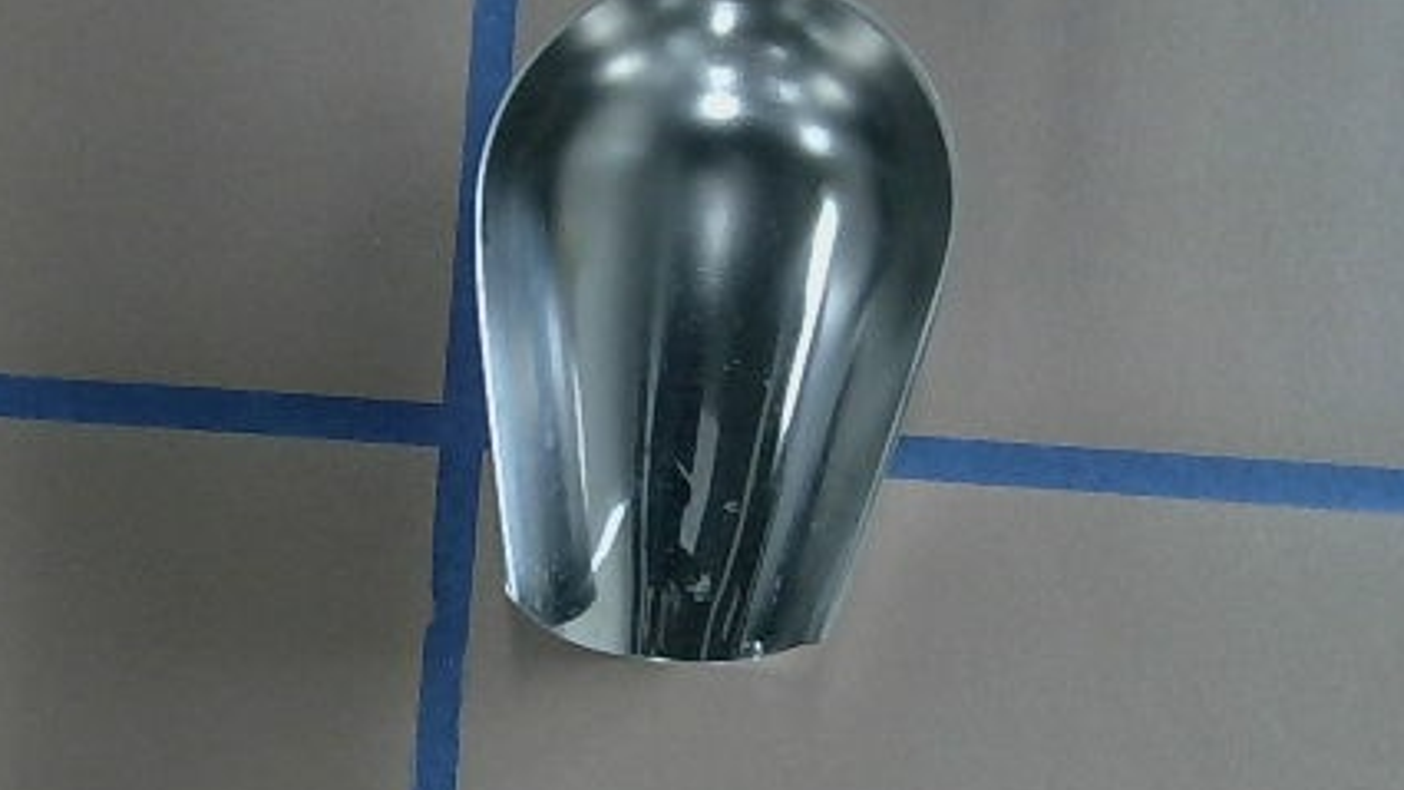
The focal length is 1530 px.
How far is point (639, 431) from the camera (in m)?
0.321
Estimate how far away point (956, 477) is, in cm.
34.8
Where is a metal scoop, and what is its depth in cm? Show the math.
Pixel: (718, 160)
Edge pixels: (490, 142), (946, 142)
Size in the image = 946 - 490 = 456 px
Real size ~ 9.3 cm
Depth = focal length * real size / size in the image = 1530 * 9.3 / 456 = 31.2 cm
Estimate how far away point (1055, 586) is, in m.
0.347
